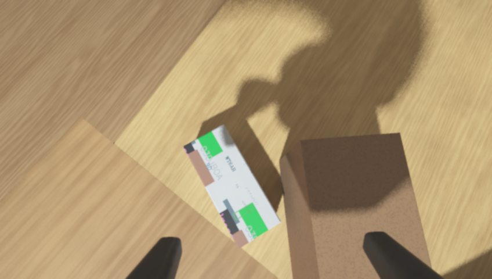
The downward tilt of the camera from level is 76 deg.
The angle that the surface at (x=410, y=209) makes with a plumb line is 90 deg.
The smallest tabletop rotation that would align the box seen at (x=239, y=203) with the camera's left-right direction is 60 deg.
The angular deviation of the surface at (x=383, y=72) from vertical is 90 deg.
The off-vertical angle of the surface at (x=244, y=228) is 90 deg.
